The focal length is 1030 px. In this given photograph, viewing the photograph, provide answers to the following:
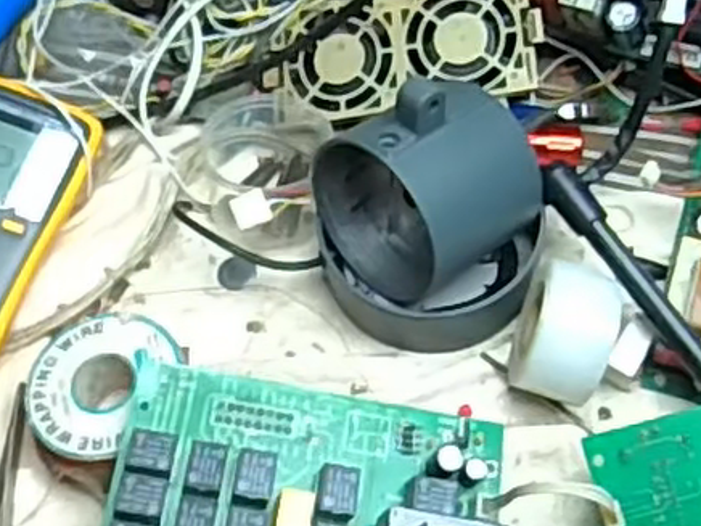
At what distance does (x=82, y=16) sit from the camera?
1.950ft

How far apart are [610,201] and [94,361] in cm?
26.2

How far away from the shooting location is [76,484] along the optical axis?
0.464 metres

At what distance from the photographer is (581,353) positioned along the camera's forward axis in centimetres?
44.0

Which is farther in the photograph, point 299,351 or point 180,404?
point 299,351

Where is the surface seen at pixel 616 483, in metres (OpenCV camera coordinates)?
(0.106, 0.087, 0.419)

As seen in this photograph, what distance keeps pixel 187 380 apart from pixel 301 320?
0.077 meters

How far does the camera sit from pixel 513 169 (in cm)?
45.4

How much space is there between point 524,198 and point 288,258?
0.429ft

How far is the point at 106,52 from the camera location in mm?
583

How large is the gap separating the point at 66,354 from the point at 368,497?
14.9 cm

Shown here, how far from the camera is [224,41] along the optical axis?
554 millimetres

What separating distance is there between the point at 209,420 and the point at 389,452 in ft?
0.254

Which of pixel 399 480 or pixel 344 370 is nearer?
pixel 399 480

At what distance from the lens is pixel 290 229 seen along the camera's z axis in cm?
52.7

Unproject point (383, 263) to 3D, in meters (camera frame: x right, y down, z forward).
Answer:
(0.016, 0.000, 0.488)

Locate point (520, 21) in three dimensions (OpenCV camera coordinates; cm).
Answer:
(8.6, -12.2, 51.0)

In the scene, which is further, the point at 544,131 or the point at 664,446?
the point at 544,131

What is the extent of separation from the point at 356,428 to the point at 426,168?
11.6 cm

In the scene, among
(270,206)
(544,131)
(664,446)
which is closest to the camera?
(664,446)

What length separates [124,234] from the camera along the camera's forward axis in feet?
1.754

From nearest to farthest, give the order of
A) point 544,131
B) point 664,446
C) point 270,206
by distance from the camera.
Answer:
1. point 664,446
2. point 270,206
3. point 544,131

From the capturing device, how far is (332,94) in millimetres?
537
